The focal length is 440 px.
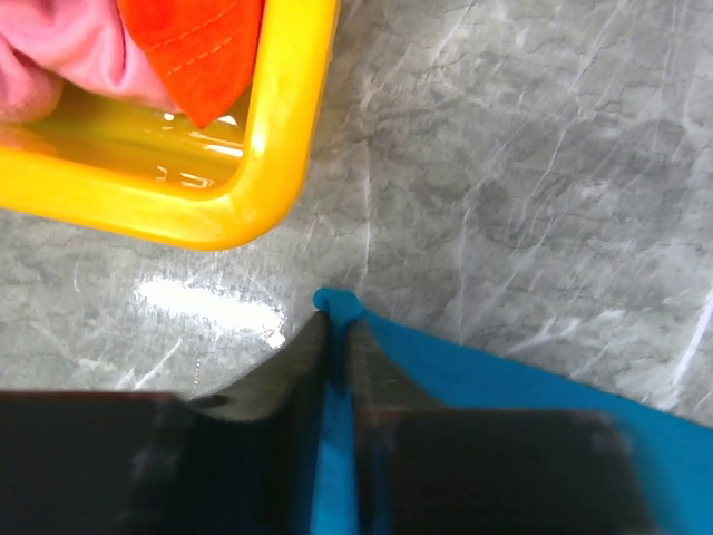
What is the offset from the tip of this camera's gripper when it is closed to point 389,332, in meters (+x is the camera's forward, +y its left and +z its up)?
(0.004, -0.018, -0.004)

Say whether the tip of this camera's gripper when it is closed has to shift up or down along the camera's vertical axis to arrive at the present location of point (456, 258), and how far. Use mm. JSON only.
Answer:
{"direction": "up", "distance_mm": 22}

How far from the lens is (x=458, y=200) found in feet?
0.473

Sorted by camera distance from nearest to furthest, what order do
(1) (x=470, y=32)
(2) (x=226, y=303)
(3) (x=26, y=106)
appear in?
(3) (x=26, y=106) → (1) (x=470, y=32) → (2) (x=226, y=303)

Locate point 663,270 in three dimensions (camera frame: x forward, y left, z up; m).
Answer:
(0.149, -0.107, 0.000)

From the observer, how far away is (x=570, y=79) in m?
0.135

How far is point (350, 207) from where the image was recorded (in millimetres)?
145

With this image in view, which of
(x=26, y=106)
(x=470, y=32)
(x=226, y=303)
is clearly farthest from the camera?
(x=226, y=303)

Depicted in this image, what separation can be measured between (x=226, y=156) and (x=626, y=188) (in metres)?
0.131

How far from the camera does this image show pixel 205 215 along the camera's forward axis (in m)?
0.084

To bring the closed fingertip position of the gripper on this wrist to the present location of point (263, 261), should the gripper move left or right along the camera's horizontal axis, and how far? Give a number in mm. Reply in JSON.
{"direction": "left", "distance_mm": 25}

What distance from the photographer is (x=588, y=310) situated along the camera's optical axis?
153mm

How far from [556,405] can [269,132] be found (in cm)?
14.0

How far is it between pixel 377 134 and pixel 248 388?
91mm

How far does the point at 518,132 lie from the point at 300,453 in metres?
0.119

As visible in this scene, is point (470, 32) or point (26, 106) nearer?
point (26, 106)

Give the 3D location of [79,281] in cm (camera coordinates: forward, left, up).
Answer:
(15.1, 9.6, -0.4)

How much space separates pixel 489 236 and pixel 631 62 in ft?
0.224

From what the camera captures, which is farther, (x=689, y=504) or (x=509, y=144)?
(x=689, y=504)

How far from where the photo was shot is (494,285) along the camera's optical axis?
0.494 feet

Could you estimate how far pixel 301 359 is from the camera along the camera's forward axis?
99 mm

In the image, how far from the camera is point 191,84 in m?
0.103

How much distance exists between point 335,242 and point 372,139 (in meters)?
0.035

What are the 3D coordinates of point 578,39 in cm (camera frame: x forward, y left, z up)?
(13.3, -6.9, 7.1)

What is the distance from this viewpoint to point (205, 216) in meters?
0.084

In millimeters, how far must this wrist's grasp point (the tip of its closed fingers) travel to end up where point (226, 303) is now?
40
